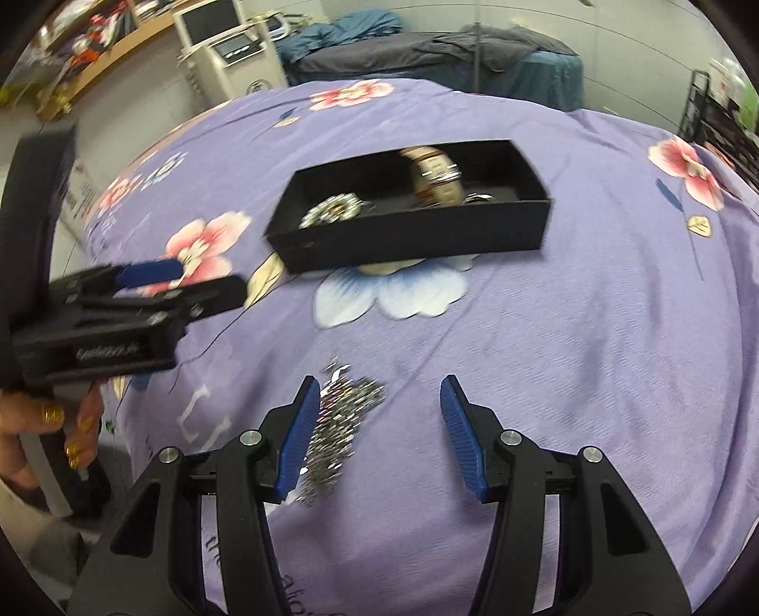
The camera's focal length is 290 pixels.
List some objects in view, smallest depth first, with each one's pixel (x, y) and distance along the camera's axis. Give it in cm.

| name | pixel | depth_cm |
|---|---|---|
| silver chain jewelry | [345, 402] | 14.8 |
| black open box | [393, 227] | 17.8 |
| silver ring | [472, 198] | 22.3 |
| silver ring | [342, 206] | 24.2 |

